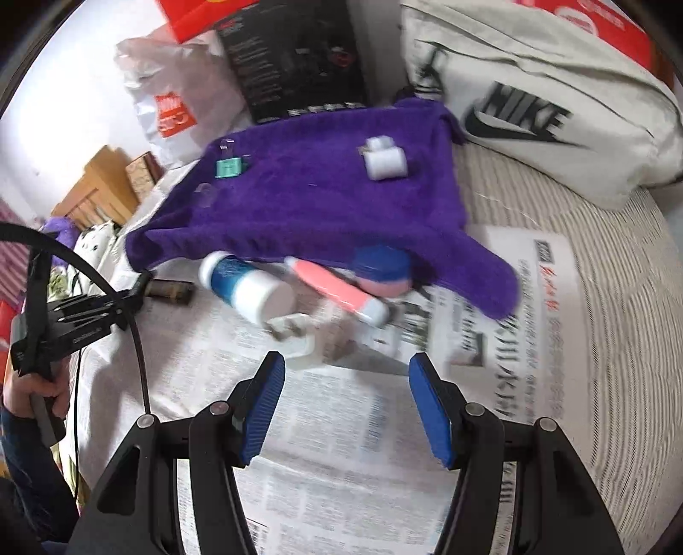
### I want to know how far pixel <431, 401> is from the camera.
The camera is 8.3 centimeters from pixel <431, 401>.

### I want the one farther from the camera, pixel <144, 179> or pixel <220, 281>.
Pixel <144, 179> sits farther back.

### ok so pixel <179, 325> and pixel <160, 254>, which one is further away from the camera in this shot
That would be pixel <160, 254>.

